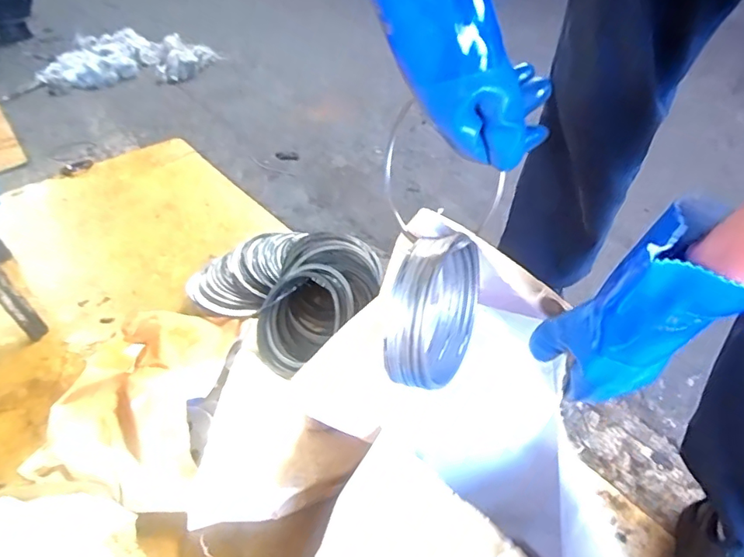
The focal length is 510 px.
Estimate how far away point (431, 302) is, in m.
0.47
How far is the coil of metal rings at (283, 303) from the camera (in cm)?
93.2
